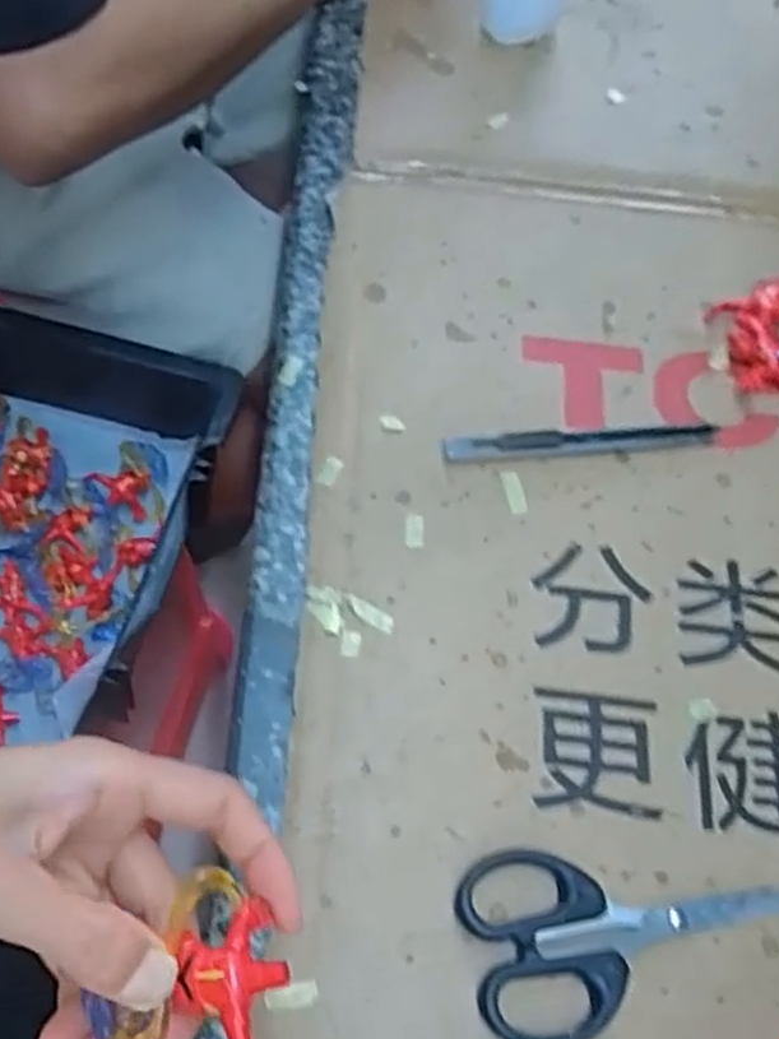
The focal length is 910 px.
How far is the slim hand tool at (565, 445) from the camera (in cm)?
40.8
